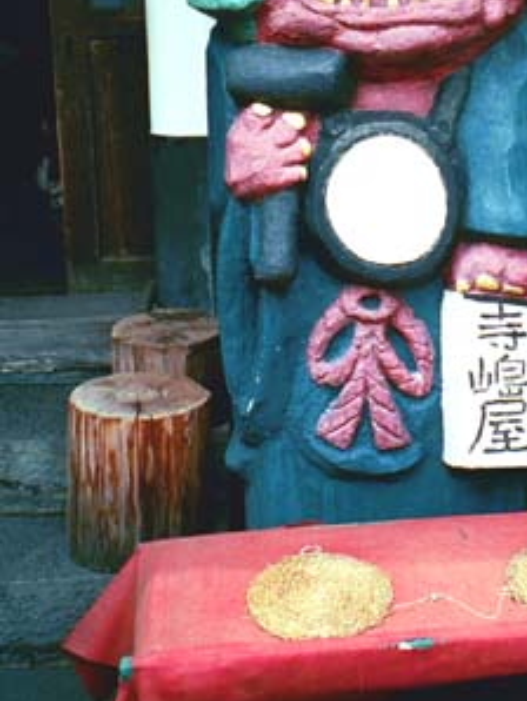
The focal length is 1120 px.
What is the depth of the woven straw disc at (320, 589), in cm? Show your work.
Opposite edges: (245, 598), (393, 589)
True span ≈ 31.2 cm
Apparent span = √((393 - 245)² + (598 - 589)²) = 148 px
Depth = focal length × true span / apparent span = 1120 × 31.2 / 148 = 236.1 cm
